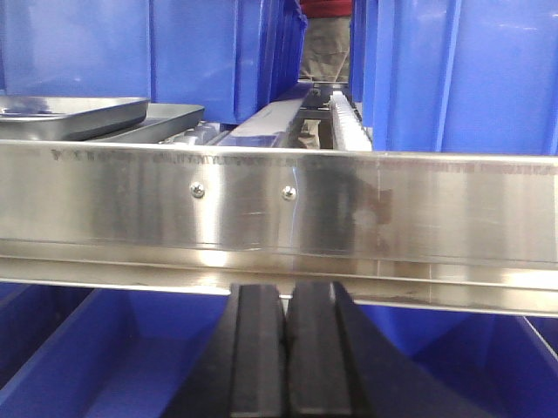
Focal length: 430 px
Estimate how far from the lens point column 472, row 33 is. Answer in m. A rough figure will do.
Answer: 0.25 m
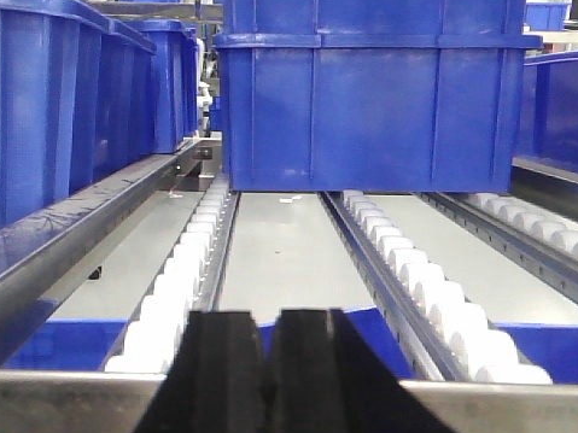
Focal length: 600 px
Estimate how far from the lens point column 546, row 63 is. Answer in m. A rough figure will do.
Answer: 0.87 m
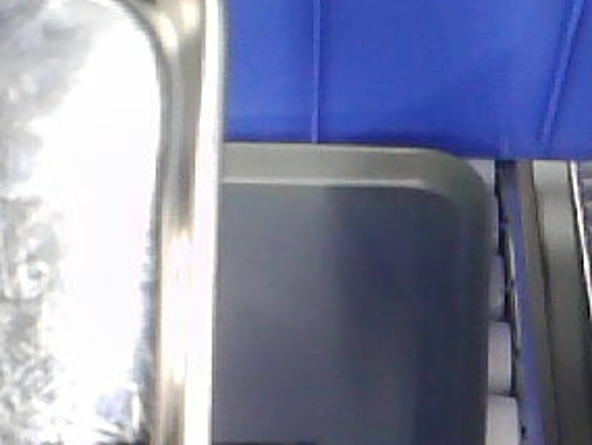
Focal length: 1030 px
Estimate how far from the lens point column 48, row 387 is. Answer in m. A rough figure will do.
Answer: 0.15 m
